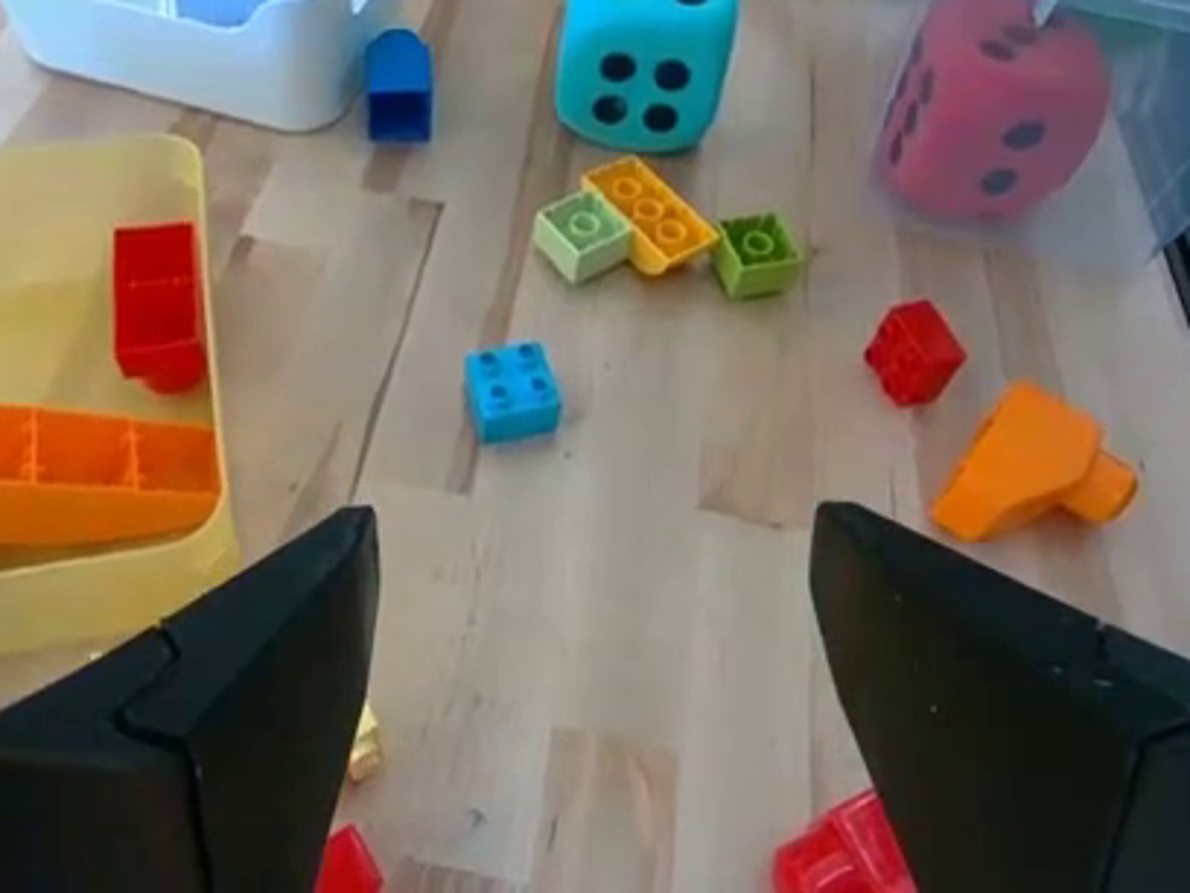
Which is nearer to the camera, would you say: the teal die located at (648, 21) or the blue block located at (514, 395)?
the blue block
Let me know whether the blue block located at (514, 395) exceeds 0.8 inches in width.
yes
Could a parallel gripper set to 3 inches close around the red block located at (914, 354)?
yes
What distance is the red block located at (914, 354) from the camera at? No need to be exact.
15 inches
